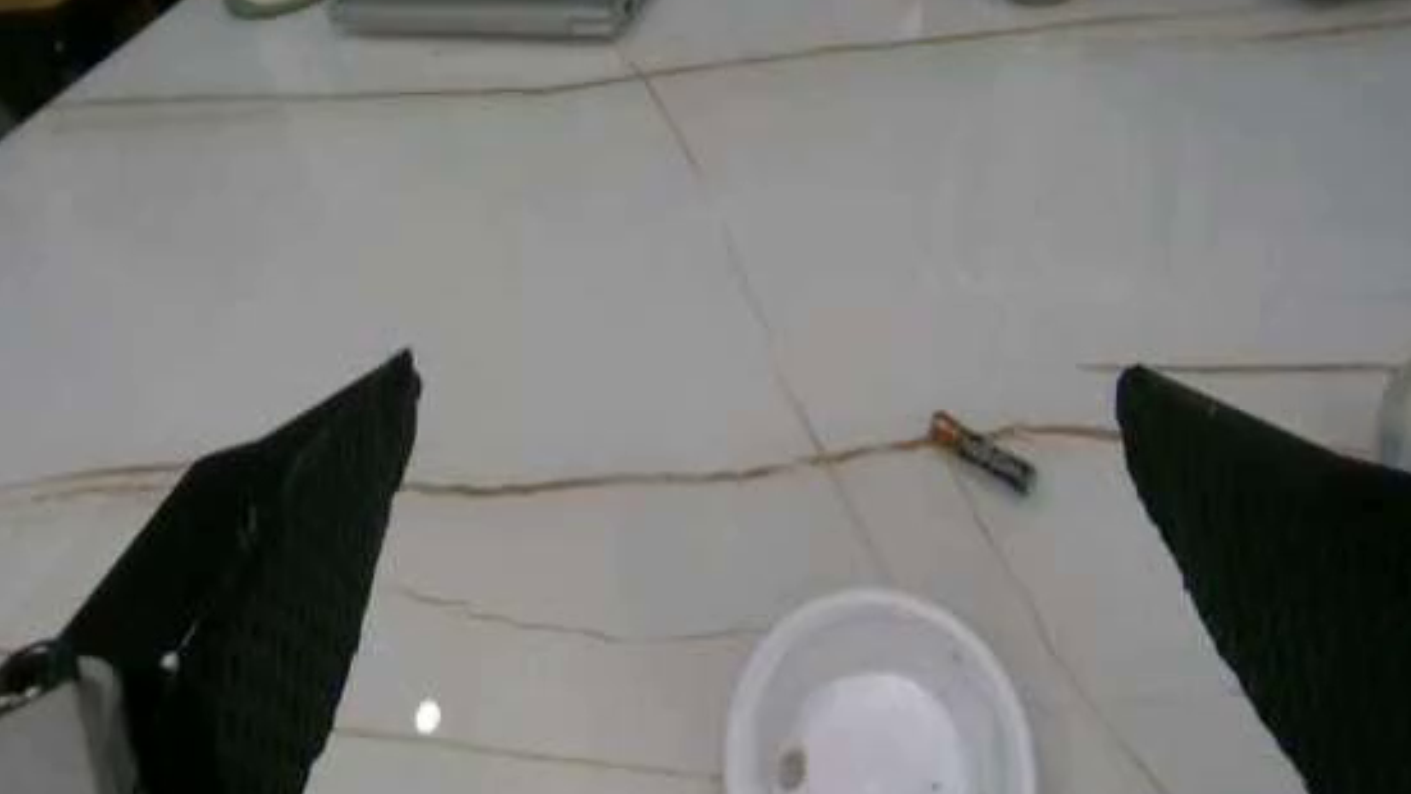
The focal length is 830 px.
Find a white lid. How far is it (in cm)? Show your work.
Pixel: (877, 728)
Opposite edges: (725, 758), (1033, 758)
Span in pixels = 1033 - 725 = 308 px
Physical span ≈ 9.7 cm
Depth = focal length * physical span / span in pixels = 830 * 9.7 / 308 = 26.1 cm
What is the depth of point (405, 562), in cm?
38.6
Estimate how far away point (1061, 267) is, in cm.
39.3
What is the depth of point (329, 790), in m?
0.33
